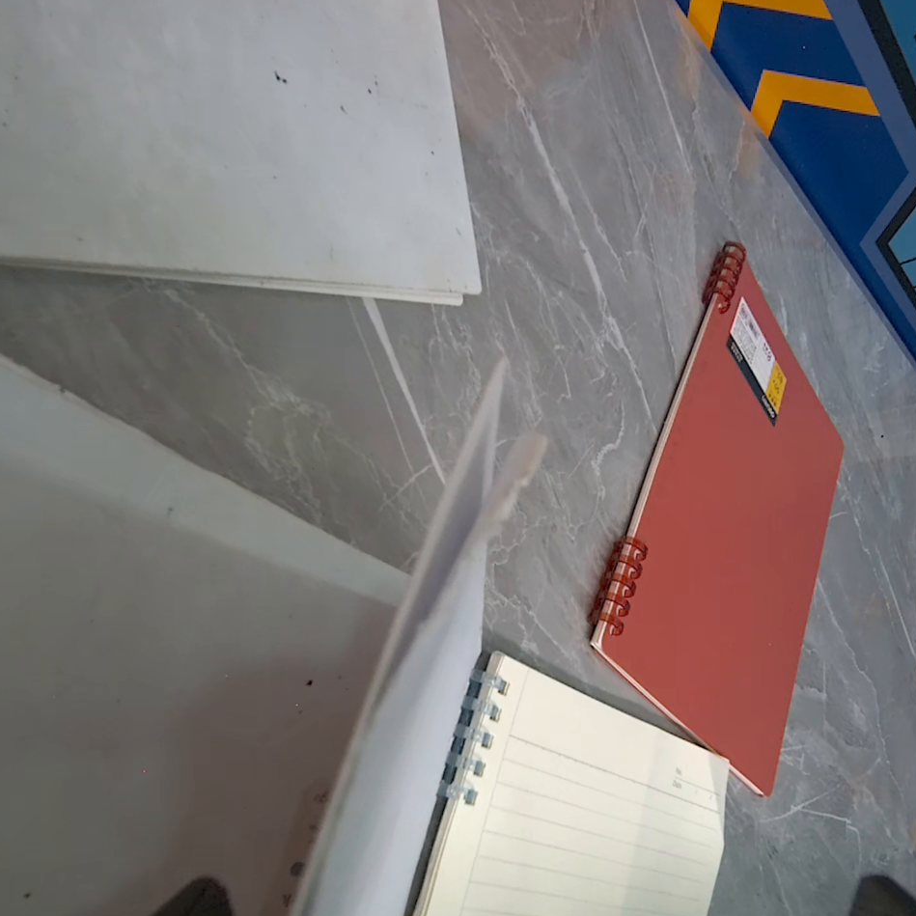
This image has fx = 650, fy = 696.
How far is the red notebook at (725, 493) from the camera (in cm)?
38.9
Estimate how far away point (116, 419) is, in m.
0.17
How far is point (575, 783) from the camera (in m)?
0.28
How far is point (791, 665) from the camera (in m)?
0.43
